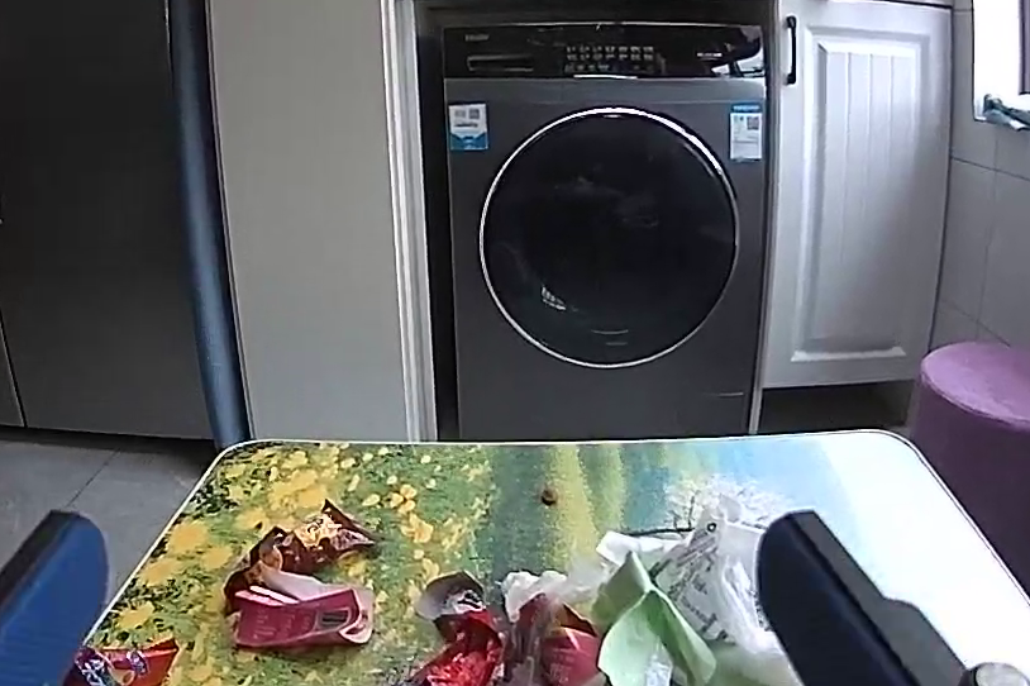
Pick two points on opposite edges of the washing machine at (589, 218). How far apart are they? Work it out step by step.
Physical size ≈ 63.7 cm
Endpoints: (428, 221), (768, 215)
Size in the image = sqrt((768 - 428)^2 + (221 - 215)^2) = 340 px
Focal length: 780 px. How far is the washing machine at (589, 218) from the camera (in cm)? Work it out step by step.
Distance = focal length * physical size / size in the image = 780 * 63.7 / 340 = 146.1 cm
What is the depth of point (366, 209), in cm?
134.2
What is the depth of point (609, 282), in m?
1.401
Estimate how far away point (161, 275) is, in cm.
142.4
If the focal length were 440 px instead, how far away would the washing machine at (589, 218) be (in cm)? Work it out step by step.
Distance = focal length * physical size / size in the image = 440 * 63.7 / 340 = 82.4 cm
